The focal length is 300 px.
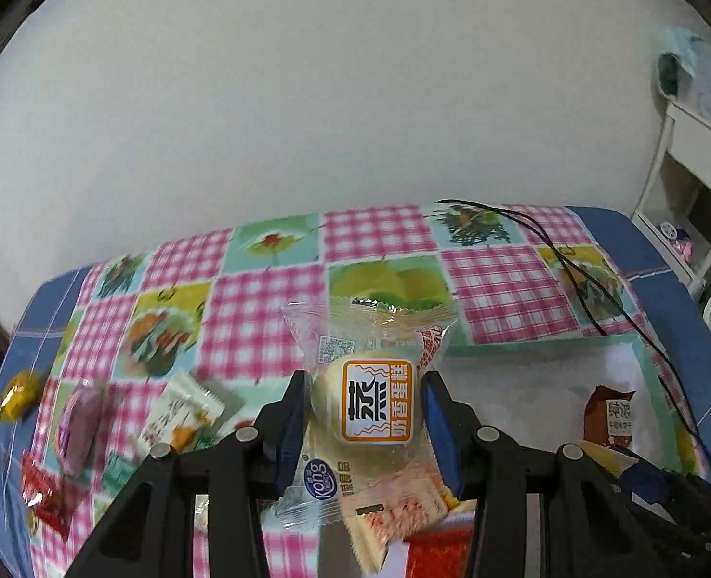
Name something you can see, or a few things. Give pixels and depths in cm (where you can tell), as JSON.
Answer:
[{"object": "checked tablecloth", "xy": [380, 237], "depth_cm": 33.1}, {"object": "clear-wrapped steamed cake", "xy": [373, 401]}]

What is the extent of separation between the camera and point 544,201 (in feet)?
1.26

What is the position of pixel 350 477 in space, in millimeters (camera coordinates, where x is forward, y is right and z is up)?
(90, -2, -66)

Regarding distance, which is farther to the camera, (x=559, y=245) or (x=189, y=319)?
(x=559, y=245)

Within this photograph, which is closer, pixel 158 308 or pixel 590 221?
pixel 158 308

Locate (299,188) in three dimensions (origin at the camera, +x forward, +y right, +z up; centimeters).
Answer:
(35.4, -7.1, 12.6)

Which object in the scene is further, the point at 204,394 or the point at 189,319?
the point at 189,319

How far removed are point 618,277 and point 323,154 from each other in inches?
16.02

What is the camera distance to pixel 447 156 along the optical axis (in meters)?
0.34

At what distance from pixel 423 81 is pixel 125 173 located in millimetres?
411

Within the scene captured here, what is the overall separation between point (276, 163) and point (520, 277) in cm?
30.9

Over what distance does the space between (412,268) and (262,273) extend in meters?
0.16

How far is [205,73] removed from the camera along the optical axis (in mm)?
244

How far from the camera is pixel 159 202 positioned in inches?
13.28

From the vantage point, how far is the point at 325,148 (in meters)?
0.33

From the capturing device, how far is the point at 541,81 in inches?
10.54

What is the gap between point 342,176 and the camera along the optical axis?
34.9 centimetres

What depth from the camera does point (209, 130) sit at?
291 millimetres
